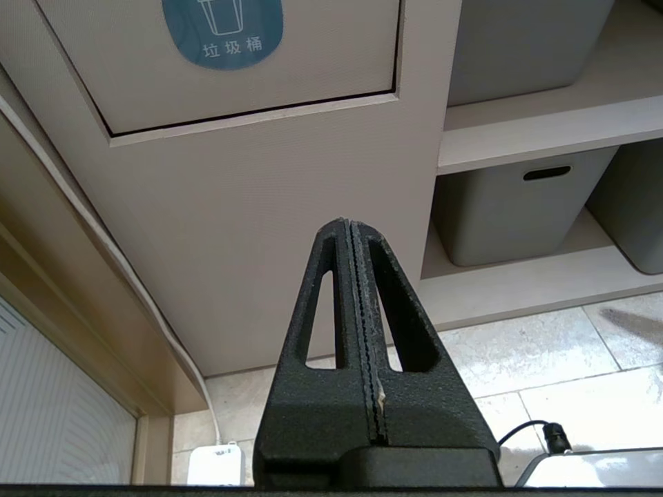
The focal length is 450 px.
Q: Please tell me whether point (x=545, y=41) or point (x=351, y=128) is farther from the camera.
A: point (x=545, y=41)
Q: Which is at a greater distance from the camera, point (x=626, y=192) or point (x=106, y=467)?
A: point (x=626, y=192)
Q: Estimate the distance between the camera and point (x=608, y=397). Report lengths in m.
A: 0.818
